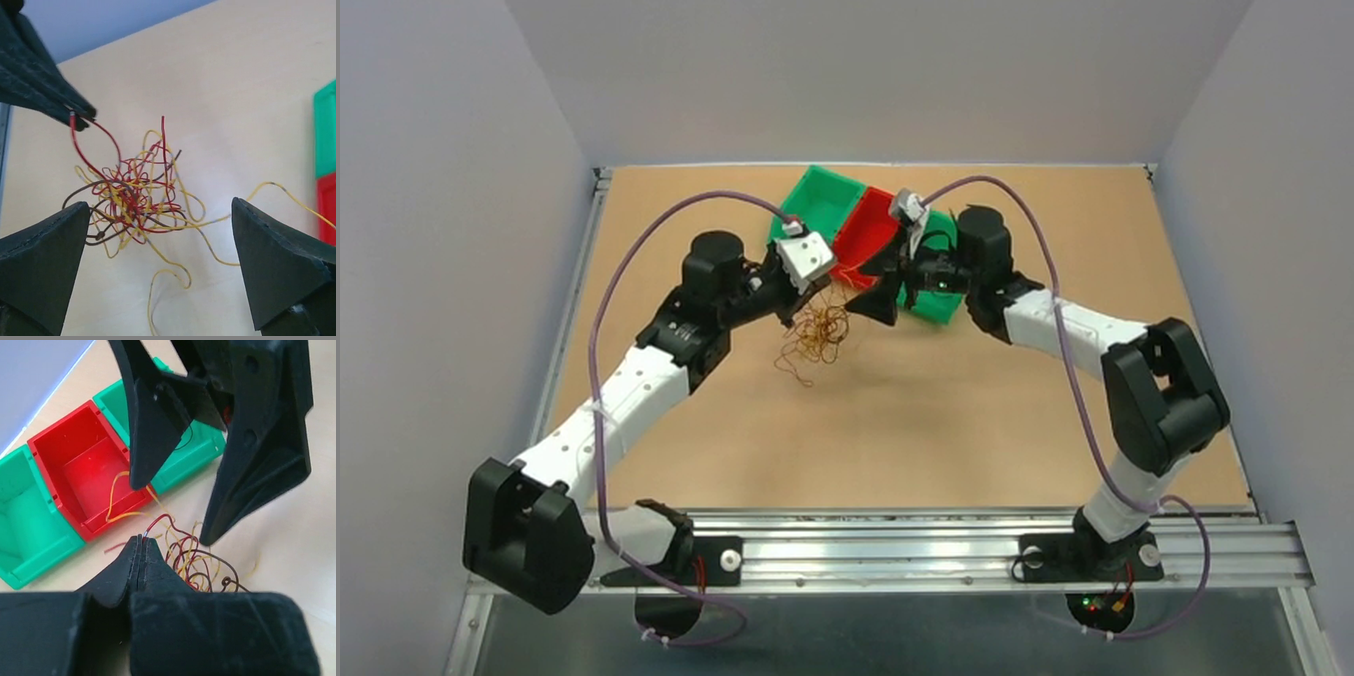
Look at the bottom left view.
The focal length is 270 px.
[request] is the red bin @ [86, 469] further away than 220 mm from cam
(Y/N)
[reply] Y
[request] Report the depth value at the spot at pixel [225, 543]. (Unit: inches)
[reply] 14.5 in
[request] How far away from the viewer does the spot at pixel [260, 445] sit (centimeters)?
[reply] 13.6 cm
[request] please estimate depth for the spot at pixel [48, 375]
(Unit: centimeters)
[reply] 54.9 cm
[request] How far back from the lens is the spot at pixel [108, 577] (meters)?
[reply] 0.088 m
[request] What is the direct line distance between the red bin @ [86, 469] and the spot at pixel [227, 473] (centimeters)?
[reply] 35.6 cm
